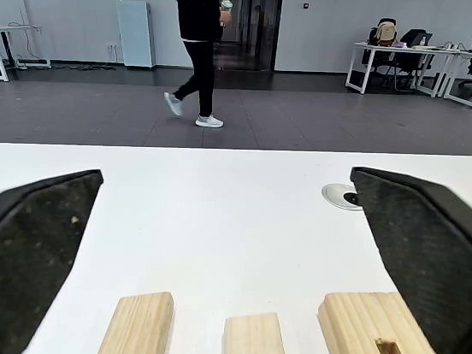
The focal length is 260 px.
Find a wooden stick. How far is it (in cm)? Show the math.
Location: (252, 339)
Endpoints: (223, 339), (281, 339)
Span in the image = 281 − 223 = 58 px
True span ≈ 3.9 cm
Distance = focal length × true span / span in the image = 260 × 3.9 / 58 = 17.5 cm
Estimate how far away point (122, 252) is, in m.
0.258
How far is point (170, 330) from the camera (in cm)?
18.9
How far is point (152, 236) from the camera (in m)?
0.281
